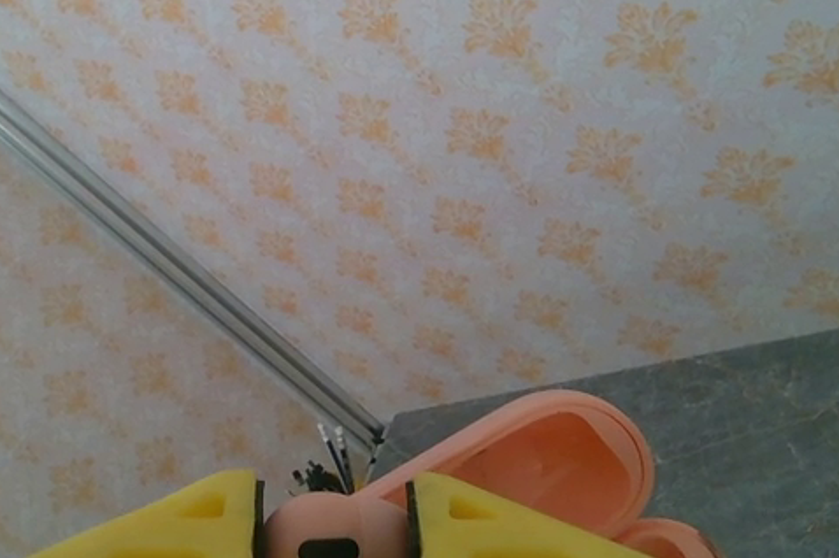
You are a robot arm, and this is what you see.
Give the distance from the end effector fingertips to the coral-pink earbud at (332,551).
1.1 centimetres

